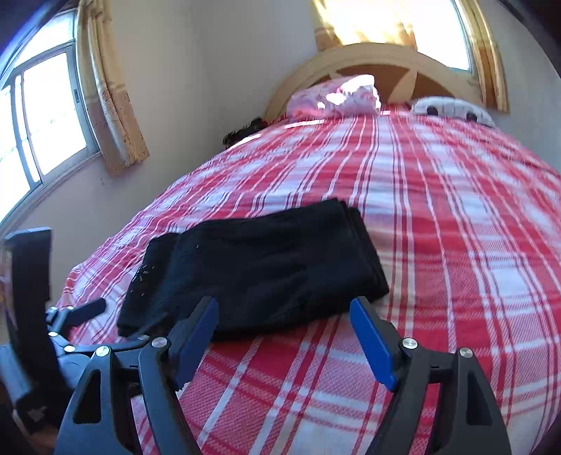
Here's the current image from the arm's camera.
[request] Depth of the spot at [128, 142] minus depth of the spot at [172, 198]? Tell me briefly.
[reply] 40.6 cm, approximately.
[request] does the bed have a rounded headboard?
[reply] yes, it does
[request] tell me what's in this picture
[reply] a gripper is reaching over a bed with a red and white plaid cover, with a dark folded cloth lying on it and pillows near the headboard.
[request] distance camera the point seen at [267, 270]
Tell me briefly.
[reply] Close to 20.7 cm.
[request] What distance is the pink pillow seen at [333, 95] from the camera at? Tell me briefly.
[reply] Maybe 95.6 cm.
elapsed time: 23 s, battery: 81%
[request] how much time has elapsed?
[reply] 23 seconds have elapsed.
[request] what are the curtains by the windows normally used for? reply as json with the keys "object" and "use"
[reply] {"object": "curtains", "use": "blocking light and giving privacy"}
